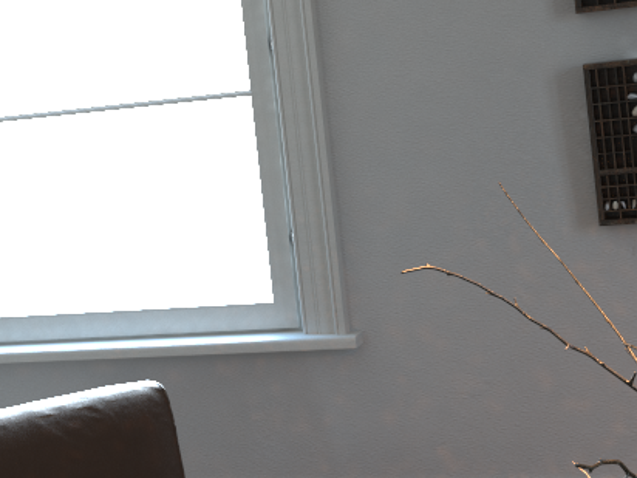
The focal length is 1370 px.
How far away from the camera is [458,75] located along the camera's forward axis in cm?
361

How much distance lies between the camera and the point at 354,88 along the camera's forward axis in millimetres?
3703

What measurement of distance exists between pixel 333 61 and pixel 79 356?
1136mm

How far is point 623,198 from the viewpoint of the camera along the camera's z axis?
352 centimetres

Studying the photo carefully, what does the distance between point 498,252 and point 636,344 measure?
1.38 ft

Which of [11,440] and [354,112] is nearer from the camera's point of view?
[11,440]

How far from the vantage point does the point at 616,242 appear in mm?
3551

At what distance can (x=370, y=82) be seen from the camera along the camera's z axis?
12.1 feet

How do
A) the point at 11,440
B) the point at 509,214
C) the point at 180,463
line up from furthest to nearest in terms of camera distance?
the point at 509,214
the point at 180,463
the point at 11,440

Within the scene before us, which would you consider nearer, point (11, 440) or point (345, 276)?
point (11, 440)

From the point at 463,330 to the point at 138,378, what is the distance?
978mm

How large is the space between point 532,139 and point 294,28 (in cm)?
71

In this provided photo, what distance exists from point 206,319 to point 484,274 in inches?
32.9

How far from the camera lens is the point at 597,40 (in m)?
3.49

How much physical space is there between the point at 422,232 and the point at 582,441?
69 cm

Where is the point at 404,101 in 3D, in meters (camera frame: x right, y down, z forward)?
(0.23, -0.37, 3.67)

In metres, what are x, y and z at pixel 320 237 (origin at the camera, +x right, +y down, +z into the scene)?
(0.01, -0.01, 3.77)

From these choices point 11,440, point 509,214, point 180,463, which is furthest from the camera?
point 509,214

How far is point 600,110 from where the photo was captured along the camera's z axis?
344cm

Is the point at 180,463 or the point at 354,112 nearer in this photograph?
the point at 180,463

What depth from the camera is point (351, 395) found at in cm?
383

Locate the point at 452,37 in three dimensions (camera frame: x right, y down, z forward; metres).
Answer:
(0.35, -0.53, 3.60)

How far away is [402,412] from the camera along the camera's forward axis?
3790 millimetres
